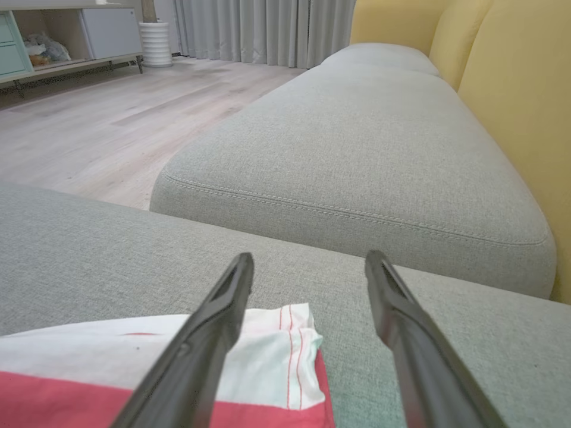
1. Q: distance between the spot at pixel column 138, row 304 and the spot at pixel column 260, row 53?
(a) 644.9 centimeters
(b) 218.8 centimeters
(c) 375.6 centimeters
(c)
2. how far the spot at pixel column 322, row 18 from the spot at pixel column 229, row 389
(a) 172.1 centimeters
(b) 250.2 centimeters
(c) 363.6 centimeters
(c)
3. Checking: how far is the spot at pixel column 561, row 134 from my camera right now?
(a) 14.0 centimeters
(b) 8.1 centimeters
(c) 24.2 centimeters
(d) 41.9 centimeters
(d)
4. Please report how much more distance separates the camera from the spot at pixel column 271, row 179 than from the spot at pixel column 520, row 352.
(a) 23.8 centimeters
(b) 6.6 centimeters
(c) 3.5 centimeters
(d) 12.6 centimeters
(a)
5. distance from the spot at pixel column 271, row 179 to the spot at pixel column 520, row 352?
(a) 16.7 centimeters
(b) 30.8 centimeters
(b)
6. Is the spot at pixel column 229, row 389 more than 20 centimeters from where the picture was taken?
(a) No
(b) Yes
(a)
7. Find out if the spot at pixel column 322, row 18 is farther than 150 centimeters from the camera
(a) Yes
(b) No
(a)
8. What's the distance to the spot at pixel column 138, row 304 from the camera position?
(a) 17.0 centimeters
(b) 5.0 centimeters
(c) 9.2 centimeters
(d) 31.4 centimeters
(a)
